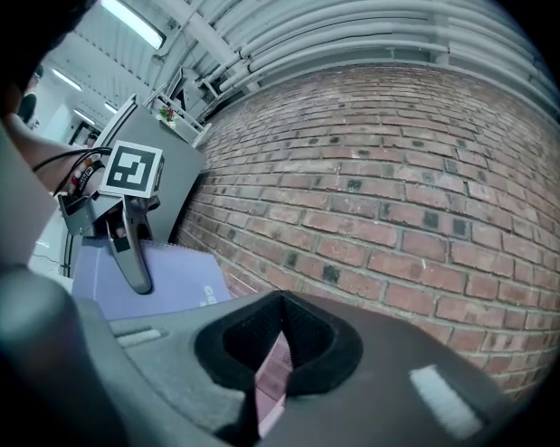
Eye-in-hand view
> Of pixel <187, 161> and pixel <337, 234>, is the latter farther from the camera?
No.
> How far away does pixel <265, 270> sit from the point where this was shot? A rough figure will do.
37 cm.
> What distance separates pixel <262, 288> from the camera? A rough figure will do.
36 cm.
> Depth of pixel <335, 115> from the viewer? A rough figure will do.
45 cm.
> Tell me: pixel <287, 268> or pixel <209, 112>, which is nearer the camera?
Pixel <287, 268>.
